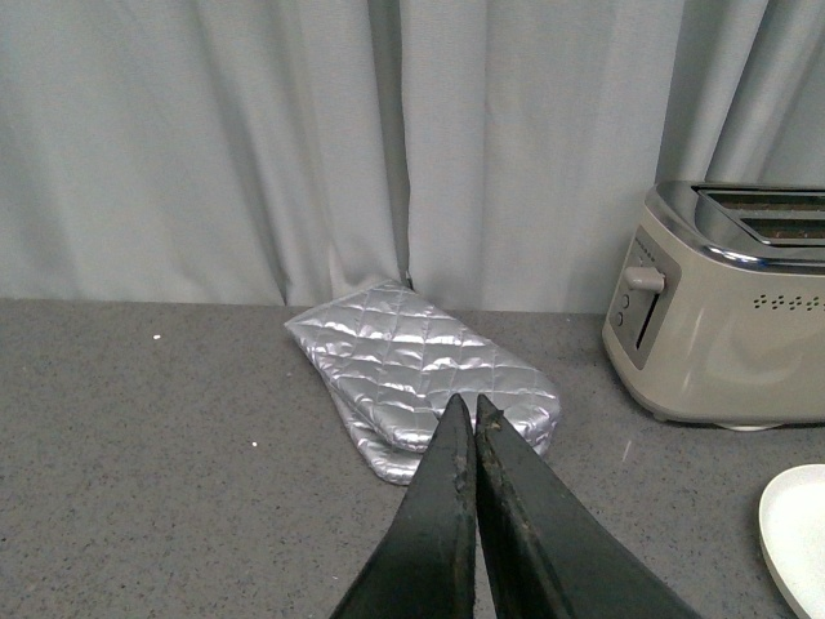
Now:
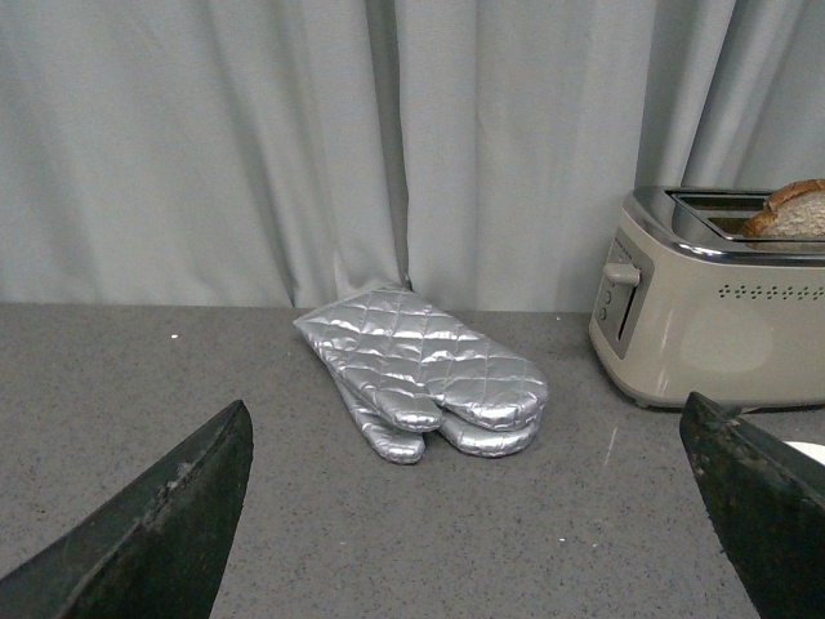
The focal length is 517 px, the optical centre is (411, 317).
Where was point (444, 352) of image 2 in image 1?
[447, 359]
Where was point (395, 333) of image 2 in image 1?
[394, 337]
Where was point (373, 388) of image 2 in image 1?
[370, 402]
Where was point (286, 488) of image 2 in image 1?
[274, 512]
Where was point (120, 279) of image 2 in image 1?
[99, 273]
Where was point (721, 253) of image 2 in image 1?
[756, 259]
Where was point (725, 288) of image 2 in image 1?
[760, 298]
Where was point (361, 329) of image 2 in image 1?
[358, 332]
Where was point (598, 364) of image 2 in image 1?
[612, 371]
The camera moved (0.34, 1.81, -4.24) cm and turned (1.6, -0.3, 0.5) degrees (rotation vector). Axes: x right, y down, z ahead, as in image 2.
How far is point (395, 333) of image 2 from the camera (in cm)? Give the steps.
Match in image 1: (394, 337)
Lens distortion: small
With the camera's turn undone = (394, 337) rotated by (-1.6, 0.3, -0.5) degrees = (397, 352)
Disparity in y = 352 − 333 = 19 px
Pixels from centre = 352 − 317 = 35 px
Depth = (focal length × move down − pixels from centre × move ahead) / disparity = (517 × 1.81 − 35 × (-4.24)) / 19 = (935.77 − (-148.4)) / 19 = 1084.17 / 19 = 57.1 cm
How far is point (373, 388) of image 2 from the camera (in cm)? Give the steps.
Match in image 1: (370, 402)
Lens distortion: small
With the camera's turn undone = (370, 402) rotated by (-1.6, 0.3, -0.5) degrees = (373, 417)
Disparity in y = 417 − 388 = 29 px
Pixels from centre = 417 − 317 = 100 px
Depth = (focal length × move down − pixels from centre × move ahead) / disparity = (517 × 1.81 − 100 × (-4.24)) / 29 = (935.77 − (-424)) / 29 = 1359.77 / 29 = 46.9 cm
